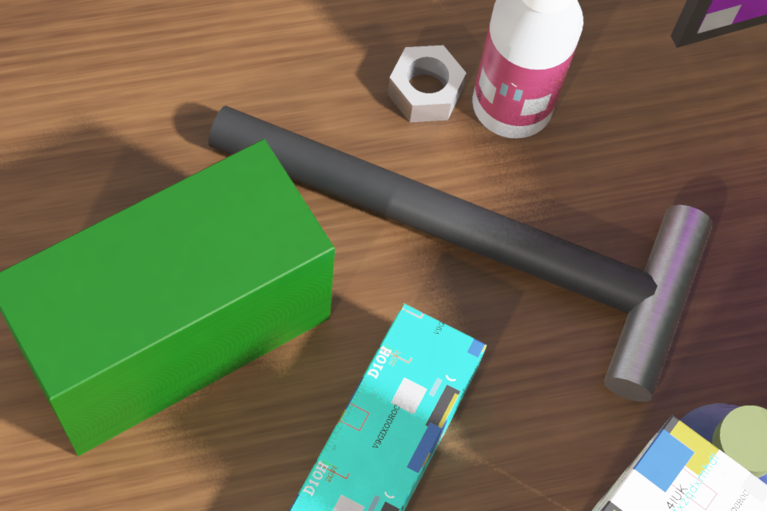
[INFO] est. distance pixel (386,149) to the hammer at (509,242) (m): 0.097
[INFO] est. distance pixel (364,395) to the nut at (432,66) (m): 0.216
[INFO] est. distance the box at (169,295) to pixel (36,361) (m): 0.068
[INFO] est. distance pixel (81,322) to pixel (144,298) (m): 0.031
